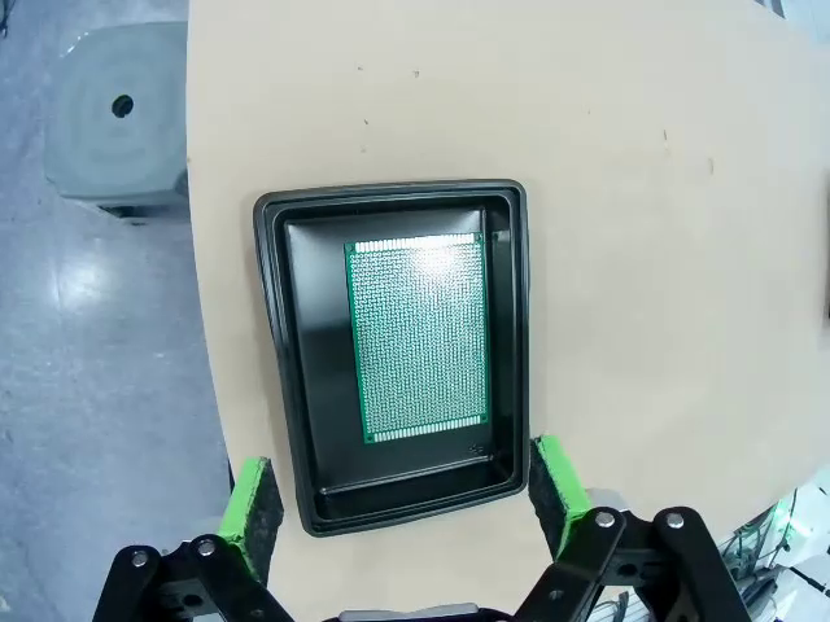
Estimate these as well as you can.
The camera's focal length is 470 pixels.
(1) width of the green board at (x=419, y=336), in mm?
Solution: ~79 mm.
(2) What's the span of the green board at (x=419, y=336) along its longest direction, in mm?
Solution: ~118 mm.
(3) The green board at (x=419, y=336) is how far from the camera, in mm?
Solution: ~270 mm.
